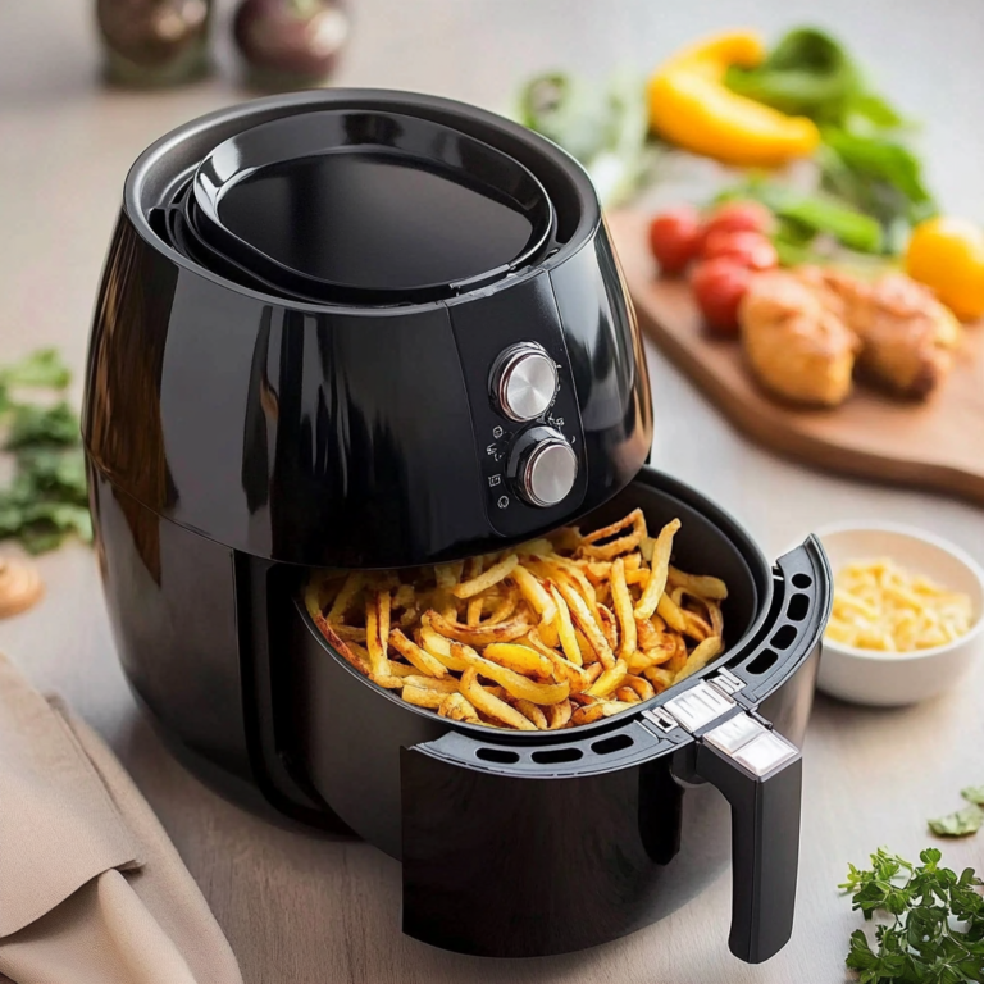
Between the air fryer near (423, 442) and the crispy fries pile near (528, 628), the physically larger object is the air fryer.
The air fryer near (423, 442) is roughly 25.5 cm across.
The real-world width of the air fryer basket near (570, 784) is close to 22.2 cm.
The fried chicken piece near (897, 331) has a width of 6.5 cm.
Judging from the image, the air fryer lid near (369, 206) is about 16.0 cm long.
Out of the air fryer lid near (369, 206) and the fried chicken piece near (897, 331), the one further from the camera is the fried chicken piece.
